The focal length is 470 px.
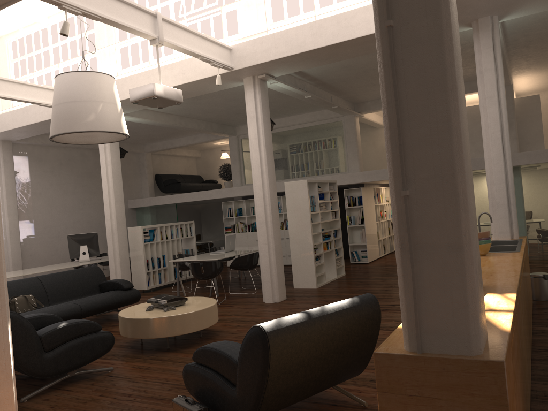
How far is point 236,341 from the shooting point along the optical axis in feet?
24.8

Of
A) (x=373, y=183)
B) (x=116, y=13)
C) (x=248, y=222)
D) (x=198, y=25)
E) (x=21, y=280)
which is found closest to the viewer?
(x=116, y=13)

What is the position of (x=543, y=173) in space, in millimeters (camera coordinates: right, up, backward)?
(7347, 868, -12940)

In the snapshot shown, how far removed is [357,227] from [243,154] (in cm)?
538

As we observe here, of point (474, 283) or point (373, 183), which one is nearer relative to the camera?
point (474, 283)

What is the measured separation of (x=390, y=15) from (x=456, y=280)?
1.50 metres

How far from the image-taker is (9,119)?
1353 centimetres

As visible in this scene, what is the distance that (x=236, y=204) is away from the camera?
18.0 meters

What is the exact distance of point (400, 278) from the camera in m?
2.71

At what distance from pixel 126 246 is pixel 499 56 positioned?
9.94 metres

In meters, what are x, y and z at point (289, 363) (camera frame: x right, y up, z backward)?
(0.12, -1.28, -3.86)

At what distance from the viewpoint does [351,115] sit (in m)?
16.0

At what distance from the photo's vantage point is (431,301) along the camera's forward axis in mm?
2607

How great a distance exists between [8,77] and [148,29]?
10011 millimetres

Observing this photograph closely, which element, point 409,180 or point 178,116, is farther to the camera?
point 178,116

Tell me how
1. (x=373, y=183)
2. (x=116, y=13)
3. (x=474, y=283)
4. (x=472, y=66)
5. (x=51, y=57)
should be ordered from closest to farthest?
(x=474, y=283), (x=116, y=13), (x=472, y=66), (x=51, y=57), (x=373, y=183)

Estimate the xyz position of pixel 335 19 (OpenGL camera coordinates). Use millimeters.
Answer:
(1126, 3416, -8717)

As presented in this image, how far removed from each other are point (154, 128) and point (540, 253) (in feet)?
42.6

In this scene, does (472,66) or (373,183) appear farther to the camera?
(373,183)

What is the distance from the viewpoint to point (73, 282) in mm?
10116

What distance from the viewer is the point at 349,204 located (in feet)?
51.5

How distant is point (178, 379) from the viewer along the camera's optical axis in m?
6.01

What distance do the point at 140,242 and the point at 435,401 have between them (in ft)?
38.6
